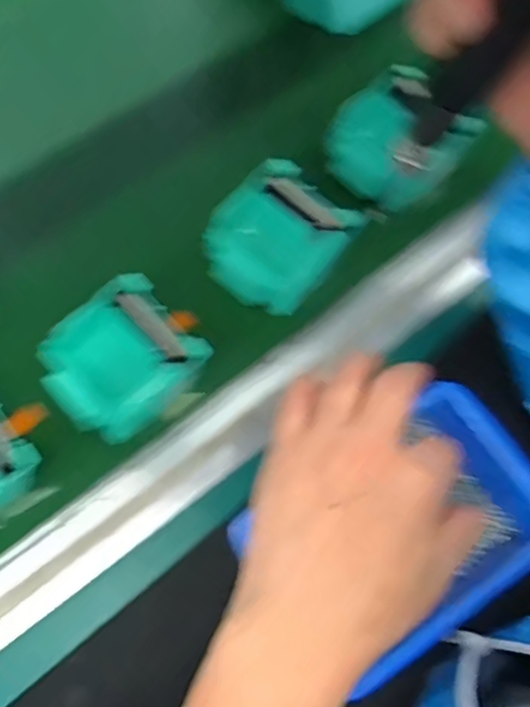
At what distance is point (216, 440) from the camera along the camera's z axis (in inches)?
13.78

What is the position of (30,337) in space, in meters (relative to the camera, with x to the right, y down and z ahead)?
(-0.271, -0.018, 0.636)

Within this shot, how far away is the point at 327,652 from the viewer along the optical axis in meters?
0.226

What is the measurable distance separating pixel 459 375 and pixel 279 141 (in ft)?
0.951

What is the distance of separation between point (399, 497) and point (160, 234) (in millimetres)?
453

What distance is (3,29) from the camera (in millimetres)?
548

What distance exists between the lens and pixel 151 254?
632mm

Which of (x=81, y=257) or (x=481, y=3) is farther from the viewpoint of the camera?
(x=81, y=257)

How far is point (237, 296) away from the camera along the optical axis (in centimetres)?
38.9

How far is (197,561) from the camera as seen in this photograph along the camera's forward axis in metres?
0.332

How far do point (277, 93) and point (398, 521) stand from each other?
0.394 m

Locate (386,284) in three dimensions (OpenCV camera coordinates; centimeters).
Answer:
(8.8, -5.1, 43.1)

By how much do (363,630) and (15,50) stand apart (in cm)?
59.8

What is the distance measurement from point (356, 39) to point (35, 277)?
39.9 cm

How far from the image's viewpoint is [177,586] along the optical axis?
32.7 centimetres

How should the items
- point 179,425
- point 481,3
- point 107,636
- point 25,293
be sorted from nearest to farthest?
point 481,3 < point 107,636 < point 179,425 < point 25,293

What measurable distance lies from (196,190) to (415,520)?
442mm

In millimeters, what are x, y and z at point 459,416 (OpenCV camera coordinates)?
(102, 34, 312)

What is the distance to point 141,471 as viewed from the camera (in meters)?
0.343

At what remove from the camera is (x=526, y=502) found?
0.304 metres

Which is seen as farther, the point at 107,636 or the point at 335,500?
the point at 107,636

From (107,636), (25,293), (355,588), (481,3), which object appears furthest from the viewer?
(25,293)

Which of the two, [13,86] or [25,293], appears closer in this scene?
[13,86]
